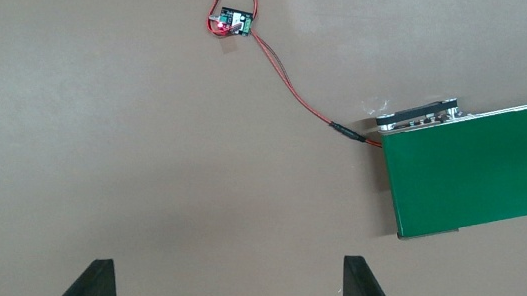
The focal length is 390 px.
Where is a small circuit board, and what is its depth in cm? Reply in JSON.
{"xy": [236, 20], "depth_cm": 58.8}
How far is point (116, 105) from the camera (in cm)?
62.5
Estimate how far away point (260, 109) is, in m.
0.610
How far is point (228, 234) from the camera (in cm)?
63.4
